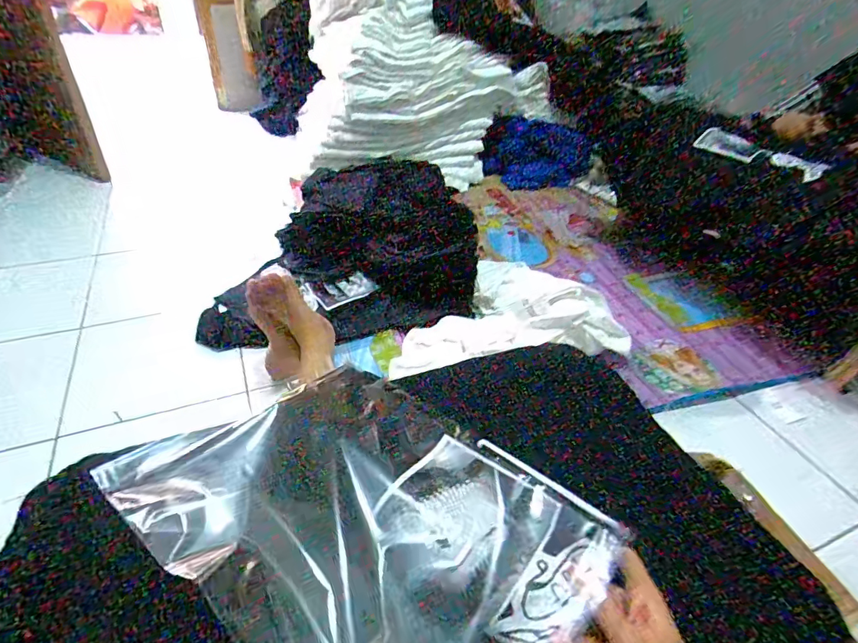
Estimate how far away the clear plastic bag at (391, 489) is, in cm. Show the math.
Edges: (125, 522), (616, 522)
Actual size ~ 40.7 cm
Size in the image = 616 - 125 = 491 px
Focal length ~ 470 px
Depth = focal length * actual size / size in the image = 470 * 40.7 / 491 = 39.0 cm
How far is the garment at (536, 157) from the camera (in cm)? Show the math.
Edges: (483, 144), (592, 166)
Actual size ~ 40.8 cm
Size in the image = sqrt((592 - 483)**2 + (166 - 144)**2) = 111 px
Depth = focal length * actual size / size in the image = 470 * 40.8 / 111 = 172.8 cm
